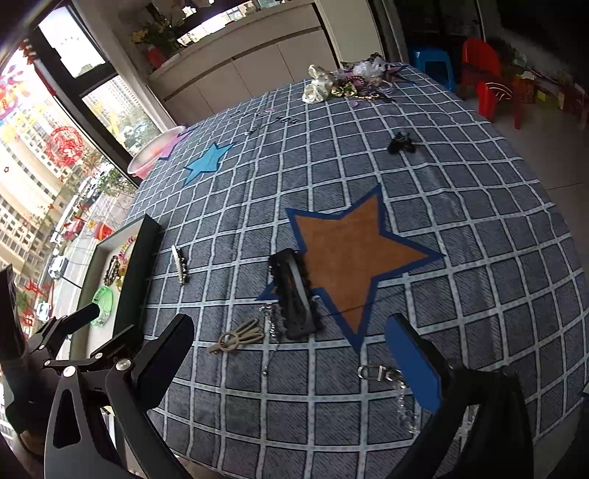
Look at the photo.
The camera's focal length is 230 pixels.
closer one? the surface at x=390, y=139 / the surface at x=177, y=169 surface at x=390, y=139
For this image, determine the depth of the surface at x=390, y=75. I need it in inches. Round it. 13
What's the range from the camera to the surface at x=194, y=81 (inches)? Round it. 41
What is the distance between the camera and the surface at x=263, y=196 (inches)? Round it. 11
The surface at x=397, y=158 — depth (inches)? Round it. 9
how far away is the surface at x=390, y=139 from the surface at x=263, y=196
I need it in inches. Round it. 7
Compute the depth of the surface at x=271, y=155 in camera coordinates. I need it in inches. Round it. 12
Roughly how far is the surface at x=390, y=75 from the surface at x=194, y=81 in the actual scene (inches)? Round it. 51
